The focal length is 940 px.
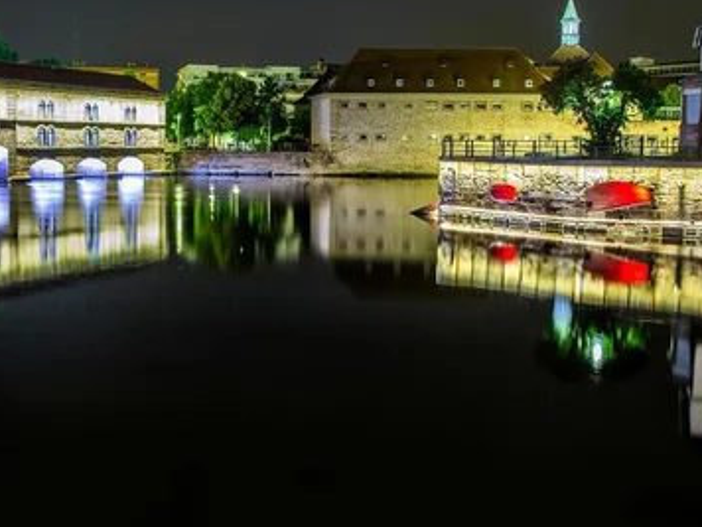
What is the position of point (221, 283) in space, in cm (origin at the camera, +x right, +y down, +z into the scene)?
(-262, 40, 1895)

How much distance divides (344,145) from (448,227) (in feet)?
127

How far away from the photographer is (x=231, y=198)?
4325 cm

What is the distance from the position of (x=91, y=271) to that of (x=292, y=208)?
18303 millimetres

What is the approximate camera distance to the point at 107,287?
711 inches

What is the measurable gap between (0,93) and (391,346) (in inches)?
1835

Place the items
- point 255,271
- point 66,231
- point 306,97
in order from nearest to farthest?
point 255,271, point 66,231, point 306,97

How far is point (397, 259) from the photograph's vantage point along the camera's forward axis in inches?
891

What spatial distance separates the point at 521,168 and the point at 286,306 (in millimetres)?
18075

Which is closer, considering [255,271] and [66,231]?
[255,271]

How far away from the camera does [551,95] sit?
5785 centimetres

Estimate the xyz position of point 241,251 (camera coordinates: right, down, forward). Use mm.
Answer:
(-2795, -301, 23828)

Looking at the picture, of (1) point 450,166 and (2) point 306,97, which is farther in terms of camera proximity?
(2) point 306,97

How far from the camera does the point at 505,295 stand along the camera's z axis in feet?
58.0

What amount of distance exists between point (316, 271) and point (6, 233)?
10.3 metres

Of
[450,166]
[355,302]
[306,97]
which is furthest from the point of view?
[306,97]

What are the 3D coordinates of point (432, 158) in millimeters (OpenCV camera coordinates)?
(5868, -7524, 67612)

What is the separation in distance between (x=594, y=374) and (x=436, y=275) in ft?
26.8

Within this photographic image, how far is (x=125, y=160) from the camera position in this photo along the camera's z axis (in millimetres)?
65270

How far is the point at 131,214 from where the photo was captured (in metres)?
33.5

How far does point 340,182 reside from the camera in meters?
58.4

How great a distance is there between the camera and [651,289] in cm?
1800
